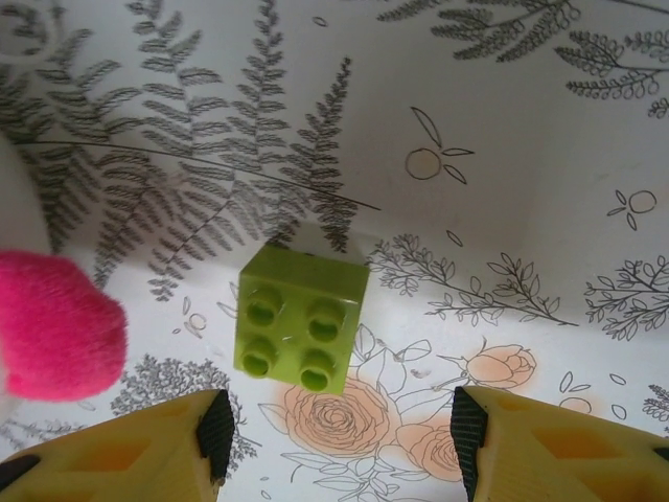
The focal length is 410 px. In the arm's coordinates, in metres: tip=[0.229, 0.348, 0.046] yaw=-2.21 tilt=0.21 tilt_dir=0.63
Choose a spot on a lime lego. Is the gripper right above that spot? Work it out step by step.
Lime lego: at (303, 332)
Going straight down, the gripper lands at: (352, 367)
Gap right in the picture ≈ -0.013 m
Gap up in the picture ≈ 0.010 m
Picture right, in the arm's axes = (cos(yaw), sin(yaw)) = (cos(-2.21), sin(-2.21)) = (-0.597, -0.803)
Picture up, in the arm's axes = (-sin(yaw), cos(yaw)) = (0.803, -0.597)
Move = gap right × picture right + gap up × picture up = -0.013 × (-0.597, -0.803) + 0.010 × (0.803, -0.597) = (0.016, 0.004) m
Goal = tip + move = (0.229, 0.348) + (0.016, 0.004) = (0.245, 0.352) m
Length of the move = √(0.016² + 0.004²) = 0.016 m
Lined up (within 0.02 m)? 0.016 < 0.02, so yes
